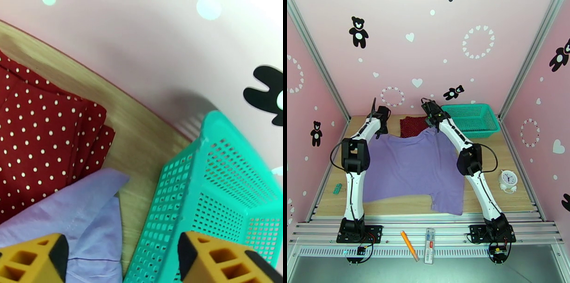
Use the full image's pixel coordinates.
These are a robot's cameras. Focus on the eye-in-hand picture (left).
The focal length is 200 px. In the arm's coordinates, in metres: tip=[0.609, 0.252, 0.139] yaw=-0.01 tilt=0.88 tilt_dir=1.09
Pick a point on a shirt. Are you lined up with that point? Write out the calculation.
Shirt: at (82, 218)
Spot straight below the gripper: (74, 224)
Gap right in the picture ≈ 0.009 m
Gap up in the picture ≈ 0.005 m
Picture right, in the arm's axes = (cos(yaw), sin(yaw)) = (cos(-0.01), sin(-0.01)) = (1.000, -0.010)
Picture up, in the arm's axes = (-sin(yaw), cos(yaw)) = (0.010, 1.000)
Move = gap right × picture right + gap up × picture up = 0.009 × (1.000, -0.010) + 0.005 × (0.010, 1.000) = (0.009, 0.005) m
Goal = tip + move = (0.609, 0.252) + (0.009, 0.005) = (0.618, 0.257) m
Distance to move = √(0.009² + 0.005²) = 0.010 m
Lined up (within 0.02 m)? 0.010 < 0.02, so yes
